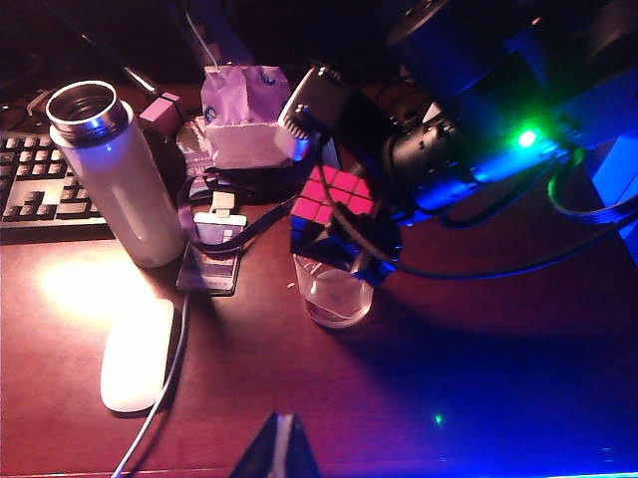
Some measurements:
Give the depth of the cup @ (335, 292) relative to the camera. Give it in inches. The cup @ (335, 292) sits about 16.1 inches away.
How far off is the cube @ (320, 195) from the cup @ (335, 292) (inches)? Best guess: 3.9 inches.
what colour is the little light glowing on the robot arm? bright green
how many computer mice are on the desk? just one
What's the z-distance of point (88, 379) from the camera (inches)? I'd say 17.0 inches.
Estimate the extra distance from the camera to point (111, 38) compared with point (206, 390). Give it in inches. By about 11.7 inches.
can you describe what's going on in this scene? a robot arm reaches in from the upper right over a dark reddish desk, with a puzzle cube at its gripper above a clear cup. around it are an open bottle, a keyboard, a mouse, a badge on a lanyard and a soft pack. the lighting is warm on the left and strongly blue on the right.
